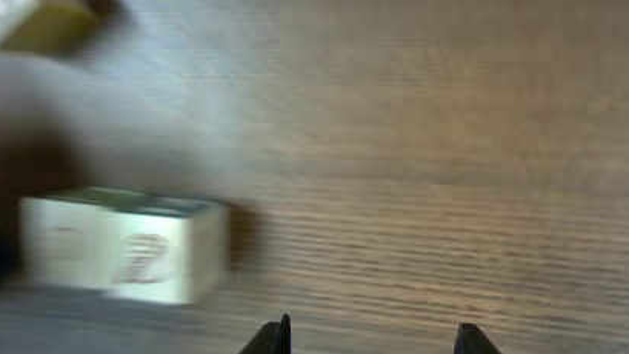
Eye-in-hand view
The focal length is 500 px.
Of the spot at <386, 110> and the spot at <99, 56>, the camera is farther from the spot at <99, 56>.
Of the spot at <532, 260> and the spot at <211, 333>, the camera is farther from the spot at <211, 333>.
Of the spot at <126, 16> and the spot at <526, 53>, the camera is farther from the spot at <126, 16>.
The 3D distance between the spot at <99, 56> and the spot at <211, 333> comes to 12 cm.
